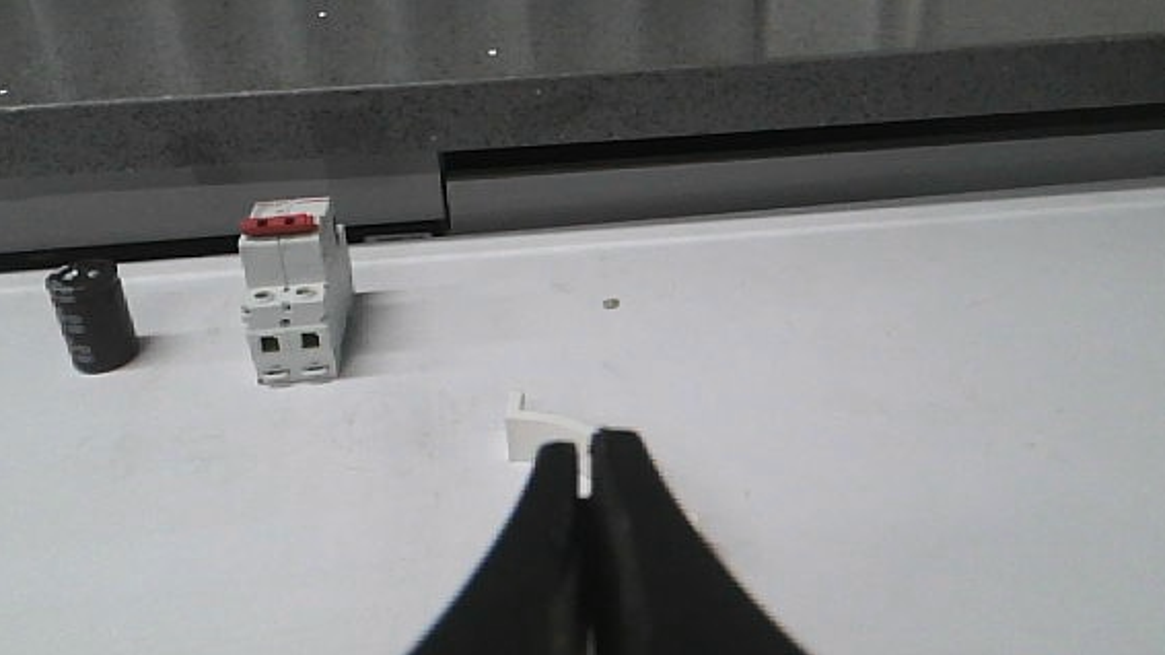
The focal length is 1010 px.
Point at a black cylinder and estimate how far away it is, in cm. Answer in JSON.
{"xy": [85, 291], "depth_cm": 46.2}
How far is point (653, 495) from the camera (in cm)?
9.7
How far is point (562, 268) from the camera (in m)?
0.549
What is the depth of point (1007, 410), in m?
0.422
